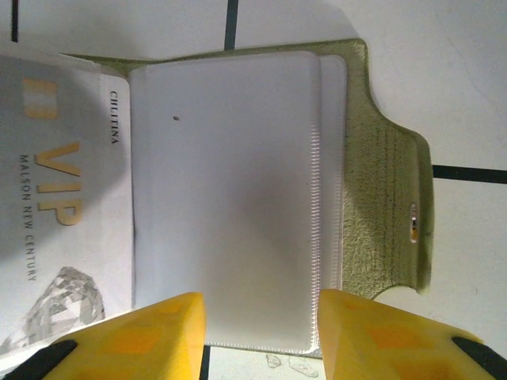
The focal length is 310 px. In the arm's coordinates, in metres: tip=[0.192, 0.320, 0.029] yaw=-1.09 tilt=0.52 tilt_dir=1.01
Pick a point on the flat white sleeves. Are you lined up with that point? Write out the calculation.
Flat white sleeves: at (230, 182)
Where the gripper would land: (266, 299)
Error right in the picture ≈ -0.012 m
Error up in the picture ≈ 0.038 m
Picture right, in the arm's axes = (cos(yaw), sin(yaw)) = (cos(-1.09), sin(-1.09)) = (0.462, -0.887)
Picture up, in the arm's axes = (-sin(yaw), cos(yaw)) = (0.887, 0.462)
Move = error right · picture right + error up · picture up = -0.012 · (0.462, -0.887) + 0.038 · (0.887, 0.462) = (0.028, 0.028) m
New position = tip + move = (0.192, 0.320) + (0.028, 0.028) = (0.220, 0.348) m
Distance to move = √(0.028² + 0.028²) = 0.040 m
Lined up (within 0.02 m)? 0.040 ≥ 0.02, so no
